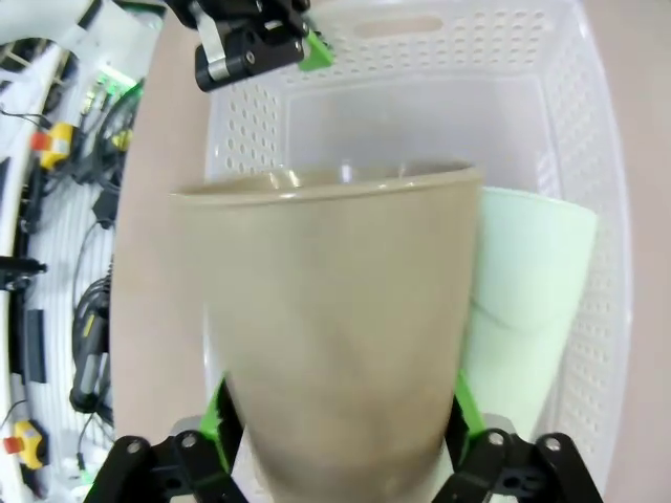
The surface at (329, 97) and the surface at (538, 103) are 16 cm apart.
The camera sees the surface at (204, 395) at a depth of 29 cm.
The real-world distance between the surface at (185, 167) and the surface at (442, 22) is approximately 25 cm.
